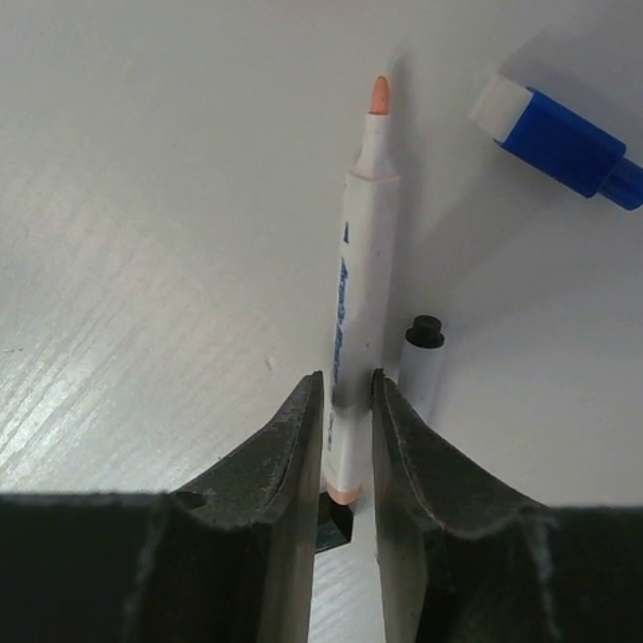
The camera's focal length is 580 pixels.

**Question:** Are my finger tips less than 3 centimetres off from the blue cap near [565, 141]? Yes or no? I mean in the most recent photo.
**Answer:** No.

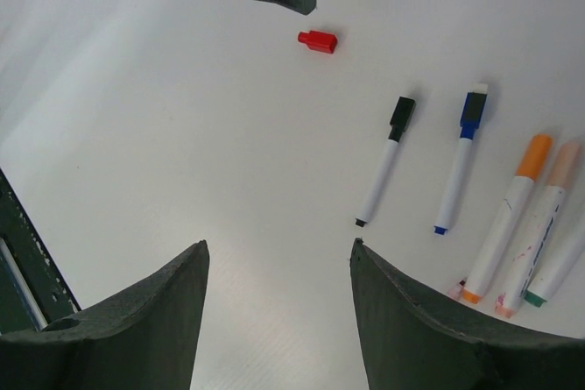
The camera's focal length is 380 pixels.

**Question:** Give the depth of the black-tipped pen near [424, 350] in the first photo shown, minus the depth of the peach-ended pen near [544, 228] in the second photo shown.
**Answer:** -9.8 centimetres.

